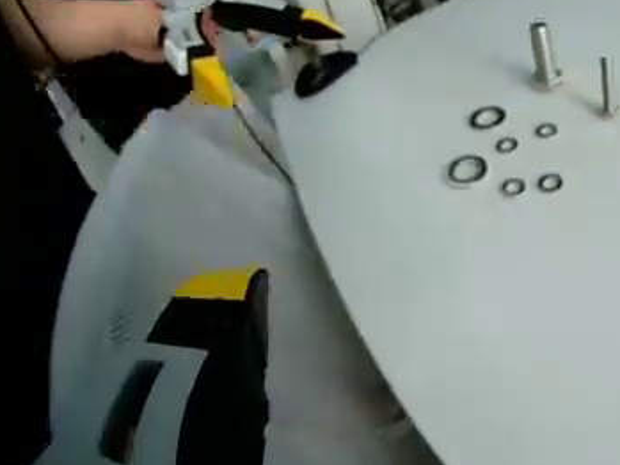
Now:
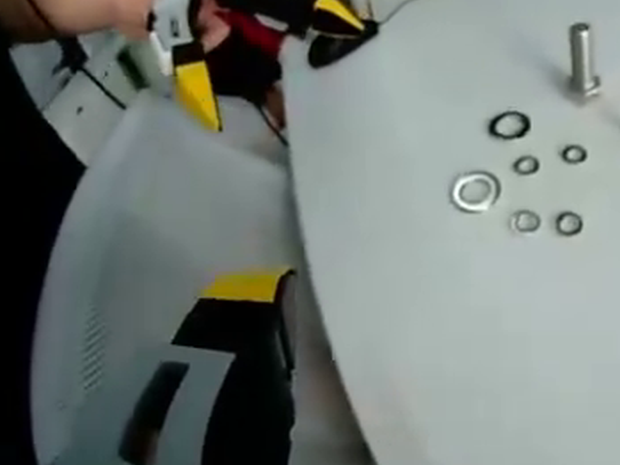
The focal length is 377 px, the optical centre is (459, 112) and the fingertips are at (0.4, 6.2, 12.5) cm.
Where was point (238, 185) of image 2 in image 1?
[246, 199]
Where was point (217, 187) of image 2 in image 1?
[227, 198]
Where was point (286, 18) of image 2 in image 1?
[277, 30]
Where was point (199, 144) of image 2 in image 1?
[208, 161]
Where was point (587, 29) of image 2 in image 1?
[544, 26]
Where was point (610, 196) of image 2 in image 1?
[582, 156]
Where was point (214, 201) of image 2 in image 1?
[225, 211]
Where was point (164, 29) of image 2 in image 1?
[177, 36]
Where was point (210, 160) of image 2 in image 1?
[217, 179]
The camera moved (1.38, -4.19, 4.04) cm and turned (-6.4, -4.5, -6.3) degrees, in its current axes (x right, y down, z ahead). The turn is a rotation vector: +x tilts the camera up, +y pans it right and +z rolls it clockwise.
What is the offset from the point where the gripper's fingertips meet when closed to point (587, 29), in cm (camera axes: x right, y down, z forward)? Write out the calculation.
In image 1: (544, 26)
Lens distortion: small
Without the rotation = (544, 26) rotated by (6.4, 4.5, 6.3) degrees = (591, -10)
Disparity in y = -10 - 29 = -39 px
Pixels from centre = -10 - 112 = -122 px
Depth = (focal length * move down - pixels from centre * move ahead) / disparity = (377 * (-4.19) - (-122) * 4.04) / (-39) = (-1579.63 - (-492.88)) / (-39) = -1086.75 / (-39) = 27.9 cm
Right of the camera ≈ 10.0 cm
Down from the camera ≈ -6.5 cm
Offset = (right, down, depth) - fingertips = (10.0, -6.5, 27.9) - (0.4, 6.2, 12.5) = (9.6, -12.7, 15.4) cm
Between the fingers? no
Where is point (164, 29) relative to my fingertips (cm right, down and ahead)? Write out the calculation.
In image 1: (177, 36)
Lens distortion: too large to triangulate
Depth ≈ 19.2 cm
Right of the camera ≈ -19.9 cm
Down from the camera ≈ -5.6 cm
Offset = (right, down, depth) - fingertips = (-19.9, -5.6, 19.2) - (0.4, 6.2, 12.5) = (-20.3, -11.8, 6.7) cm
Between the fingers? no
